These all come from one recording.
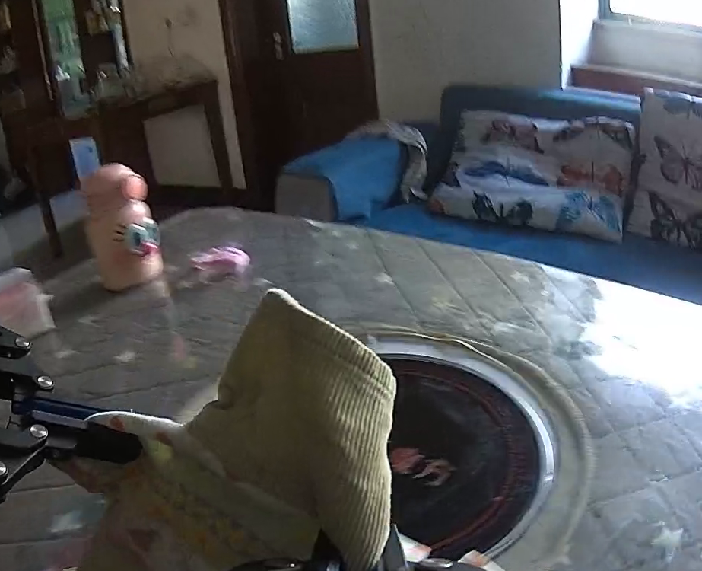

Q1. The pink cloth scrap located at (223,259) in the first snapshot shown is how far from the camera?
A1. Roughly 27.4 in.

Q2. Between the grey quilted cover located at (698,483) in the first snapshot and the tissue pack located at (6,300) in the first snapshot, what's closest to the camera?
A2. The grey quilted cover, it seems.

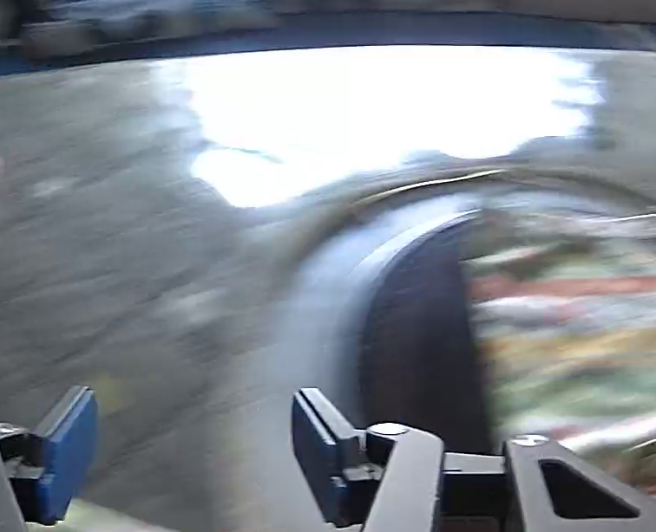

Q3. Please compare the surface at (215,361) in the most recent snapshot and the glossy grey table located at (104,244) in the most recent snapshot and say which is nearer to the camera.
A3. The surface at (215,361) in the most recent snapshot is closer to the camera.

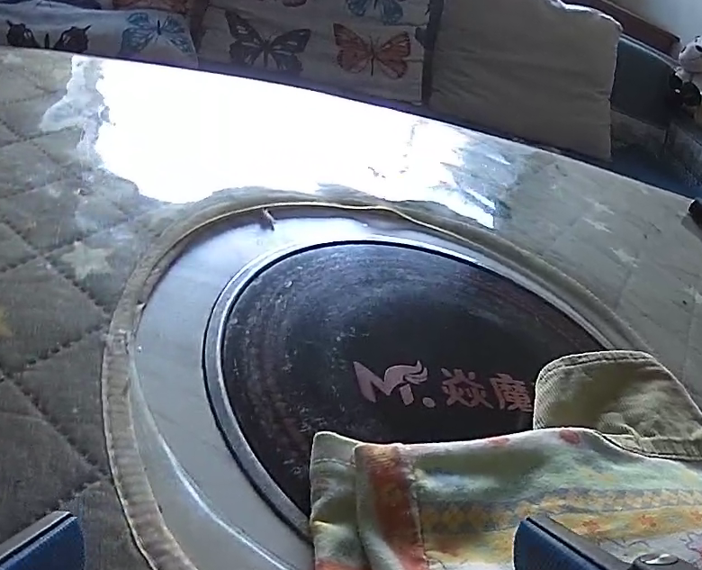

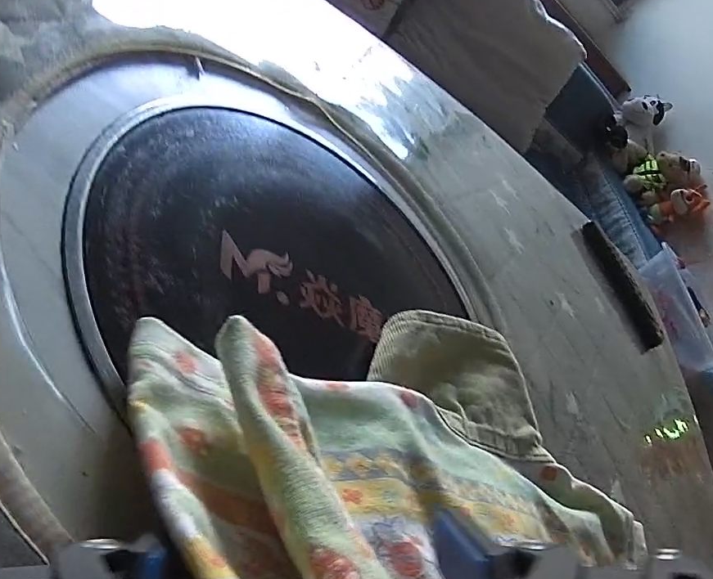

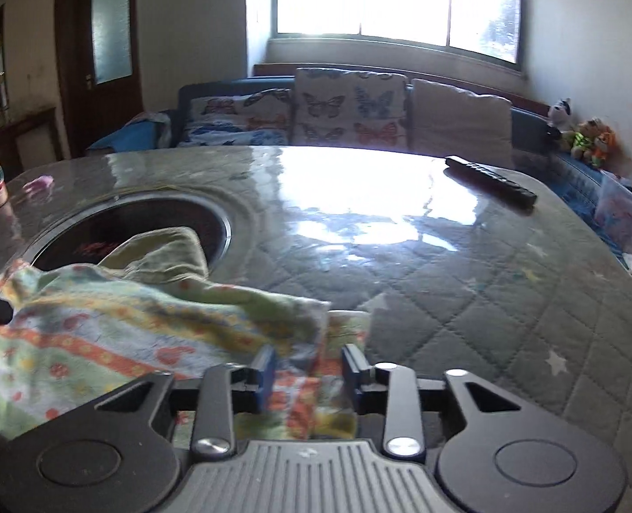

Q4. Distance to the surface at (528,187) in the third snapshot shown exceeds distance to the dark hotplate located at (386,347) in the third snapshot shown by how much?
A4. 9.1 in farther.

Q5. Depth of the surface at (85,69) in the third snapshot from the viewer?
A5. 19.0 in or so.

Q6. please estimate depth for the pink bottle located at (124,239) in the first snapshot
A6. I'd estimate 26.0 in.

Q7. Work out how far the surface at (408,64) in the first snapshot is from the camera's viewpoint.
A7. Close to 86.7 in.

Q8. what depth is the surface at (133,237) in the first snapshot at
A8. 26.3 in from the camera.

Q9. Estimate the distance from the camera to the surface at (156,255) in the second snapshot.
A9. 12.1 in from the camera.

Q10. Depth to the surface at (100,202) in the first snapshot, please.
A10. The camera is 25.4 in from the surface at (100,202) in the first snapshot.

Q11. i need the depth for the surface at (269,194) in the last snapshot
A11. The camera is 15.0 in from the surface at (269,194) in the last snapshot.

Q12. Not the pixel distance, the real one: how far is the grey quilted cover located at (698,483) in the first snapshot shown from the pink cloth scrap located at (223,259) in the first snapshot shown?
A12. ~22.5 in

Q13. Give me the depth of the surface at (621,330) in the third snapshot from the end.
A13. That's 15.5 in.

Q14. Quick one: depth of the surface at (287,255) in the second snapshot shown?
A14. 12.3 in from the camera.

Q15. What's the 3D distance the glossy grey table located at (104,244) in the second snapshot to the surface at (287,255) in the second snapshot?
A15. Approximately 3.7 in.

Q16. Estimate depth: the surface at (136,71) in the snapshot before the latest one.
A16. Estimated at 10.5 in.

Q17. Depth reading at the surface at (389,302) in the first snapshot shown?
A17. Estimated at 23.4 in.

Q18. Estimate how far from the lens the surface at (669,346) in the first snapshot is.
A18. 19.0 in.

